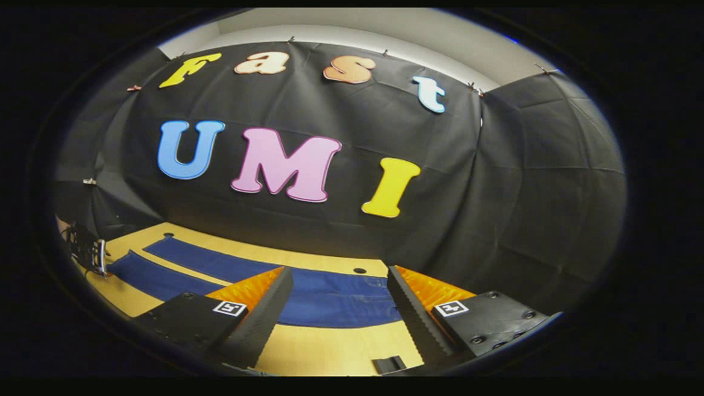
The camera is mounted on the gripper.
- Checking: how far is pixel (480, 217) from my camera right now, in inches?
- About 27.0 in from the camera.
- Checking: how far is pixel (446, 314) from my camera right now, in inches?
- About 2.5 in from the camera.
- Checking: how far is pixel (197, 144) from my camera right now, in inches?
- About 20.5 in from the camera.
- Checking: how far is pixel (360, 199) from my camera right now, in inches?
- About 28.1 in from the camera.
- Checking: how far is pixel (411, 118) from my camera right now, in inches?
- About 26.5 in from the camera.
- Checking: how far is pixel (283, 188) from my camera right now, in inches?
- About 25.5 in from the camera.
